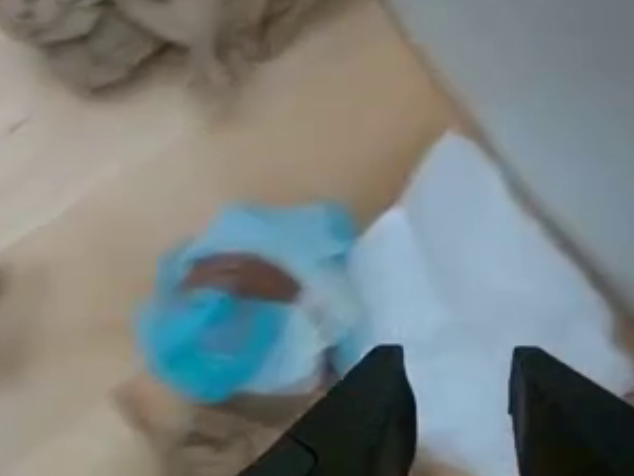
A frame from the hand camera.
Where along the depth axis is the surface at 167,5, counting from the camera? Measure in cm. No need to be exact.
Approximately 17 cm.
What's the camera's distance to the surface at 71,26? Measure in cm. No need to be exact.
I'd estimate 17 cm.
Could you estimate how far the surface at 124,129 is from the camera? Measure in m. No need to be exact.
Close to 0.18 m.
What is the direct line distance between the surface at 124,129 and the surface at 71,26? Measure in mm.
I get 27 mm.
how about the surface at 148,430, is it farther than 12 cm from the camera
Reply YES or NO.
YES.
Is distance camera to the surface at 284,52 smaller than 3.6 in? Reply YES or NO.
NO.
